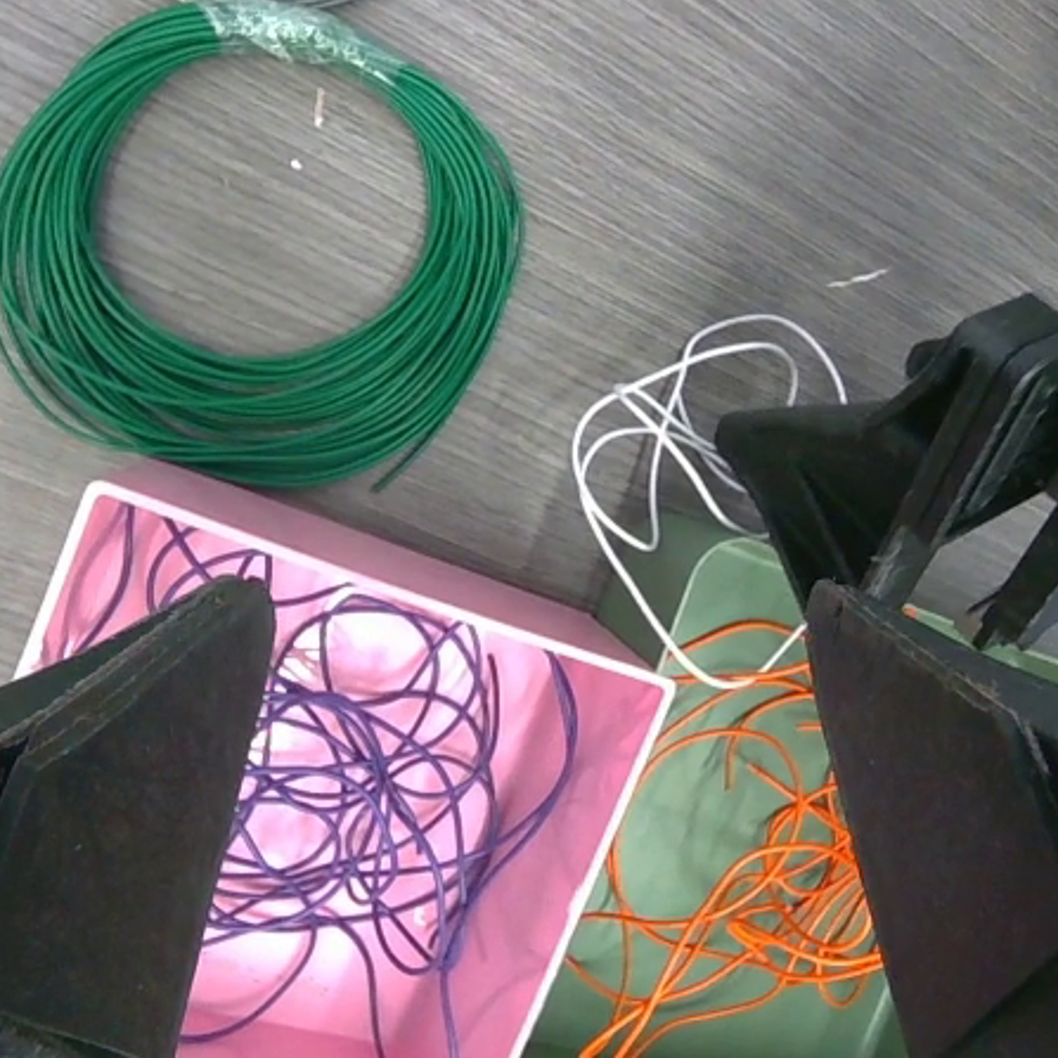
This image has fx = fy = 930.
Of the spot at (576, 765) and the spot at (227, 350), the spot at (576, 765) is higher.
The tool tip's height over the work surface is 0.15m.
